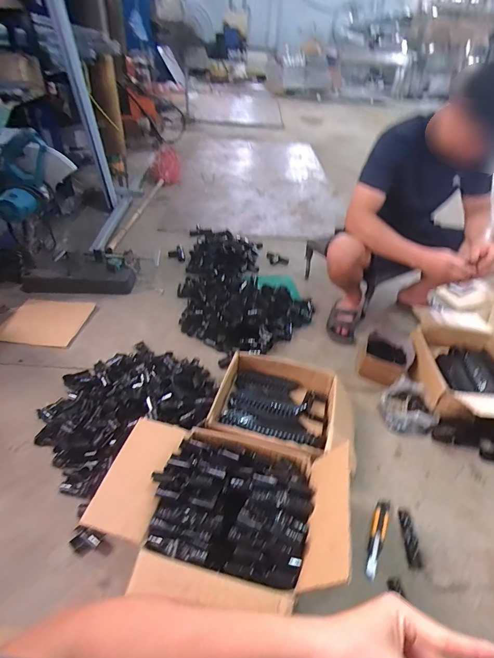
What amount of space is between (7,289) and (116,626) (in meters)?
1.522

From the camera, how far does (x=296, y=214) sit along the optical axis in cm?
231.6

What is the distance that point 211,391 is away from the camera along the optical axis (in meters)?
1.161

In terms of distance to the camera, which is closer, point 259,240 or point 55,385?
point 55,385

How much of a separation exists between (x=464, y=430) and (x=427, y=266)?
0.505 m

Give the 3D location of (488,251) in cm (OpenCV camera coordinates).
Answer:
(71.7, -23.1, 105.6)

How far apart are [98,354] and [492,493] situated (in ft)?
4.255

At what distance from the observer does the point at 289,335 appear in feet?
4.645

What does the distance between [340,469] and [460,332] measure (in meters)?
0.838

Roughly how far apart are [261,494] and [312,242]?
1237 mm

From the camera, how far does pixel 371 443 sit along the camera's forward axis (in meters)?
1.057

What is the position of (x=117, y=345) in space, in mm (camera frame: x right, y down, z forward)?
(-483, 63, 1324)

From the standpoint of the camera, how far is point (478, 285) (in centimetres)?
172.9

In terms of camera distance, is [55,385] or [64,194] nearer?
[55,385]

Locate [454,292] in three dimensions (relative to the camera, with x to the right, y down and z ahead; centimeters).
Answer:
(96.5, -17.1, 165.6)

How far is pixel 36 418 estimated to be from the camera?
101.5 cm

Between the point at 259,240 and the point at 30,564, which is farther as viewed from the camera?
the point at 259,240

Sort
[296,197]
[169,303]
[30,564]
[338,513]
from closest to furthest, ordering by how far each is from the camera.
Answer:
1. [338,513]
2. [30,564]
3. [169,303]
4. [296,197]

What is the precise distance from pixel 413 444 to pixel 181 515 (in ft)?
2.394

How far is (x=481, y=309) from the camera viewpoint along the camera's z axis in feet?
5.360

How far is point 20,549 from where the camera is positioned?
0.786m

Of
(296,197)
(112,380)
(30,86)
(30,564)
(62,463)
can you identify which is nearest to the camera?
(30,564)

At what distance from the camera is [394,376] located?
1.180 meters
